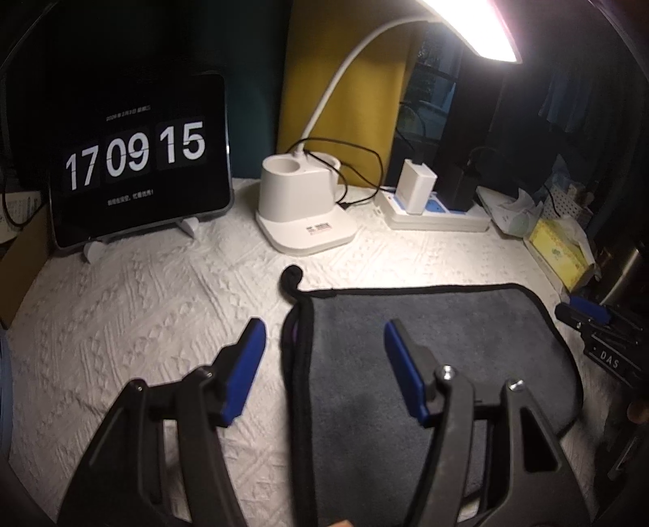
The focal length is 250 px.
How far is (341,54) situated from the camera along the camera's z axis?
0.657 feet

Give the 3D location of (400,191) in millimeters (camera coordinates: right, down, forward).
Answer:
(103, -92, 308)

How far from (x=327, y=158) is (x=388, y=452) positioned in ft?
0.948

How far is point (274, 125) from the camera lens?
11.42 inches

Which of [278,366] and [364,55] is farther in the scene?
[364,55]

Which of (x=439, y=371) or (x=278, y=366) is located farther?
(x=278, y=366)

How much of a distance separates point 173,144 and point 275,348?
0.797 feet

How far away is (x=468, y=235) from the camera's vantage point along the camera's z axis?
332mm

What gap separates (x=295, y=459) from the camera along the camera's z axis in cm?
10.8

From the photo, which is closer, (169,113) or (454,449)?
(454,449)

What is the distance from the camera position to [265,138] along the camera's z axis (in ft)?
0.991

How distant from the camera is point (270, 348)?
175mm

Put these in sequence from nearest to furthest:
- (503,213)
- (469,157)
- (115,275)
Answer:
(115,275) → (469,157) → (503,213)

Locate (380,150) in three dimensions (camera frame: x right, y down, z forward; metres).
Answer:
(0.075, -0.146, 0.297)

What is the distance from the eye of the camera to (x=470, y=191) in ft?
1.006

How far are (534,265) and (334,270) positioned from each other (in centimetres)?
34.8

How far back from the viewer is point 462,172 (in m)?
0.285

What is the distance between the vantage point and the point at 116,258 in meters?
0.205

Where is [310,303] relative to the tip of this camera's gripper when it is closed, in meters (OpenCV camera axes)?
(-0.010, -0.002, 0.067)

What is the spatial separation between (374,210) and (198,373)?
1.008 feet

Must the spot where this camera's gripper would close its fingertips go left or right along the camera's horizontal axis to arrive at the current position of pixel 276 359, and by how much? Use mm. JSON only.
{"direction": "left", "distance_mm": 33}

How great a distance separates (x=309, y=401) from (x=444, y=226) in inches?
11.55

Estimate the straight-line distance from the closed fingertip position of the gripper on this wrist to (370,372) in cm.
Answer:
6.4

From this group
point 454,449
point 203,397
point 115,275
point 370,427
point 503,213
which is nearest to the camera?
point 454,449

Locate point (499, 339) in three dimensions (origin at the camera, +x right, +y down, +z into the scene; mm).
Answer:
(173, 76, 191)

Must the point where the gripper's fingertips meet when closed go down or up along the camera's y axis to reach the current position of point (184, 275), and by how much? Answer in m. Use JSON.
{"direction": "up", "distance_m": 0.022}

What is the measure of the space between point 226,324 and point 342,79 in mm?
273
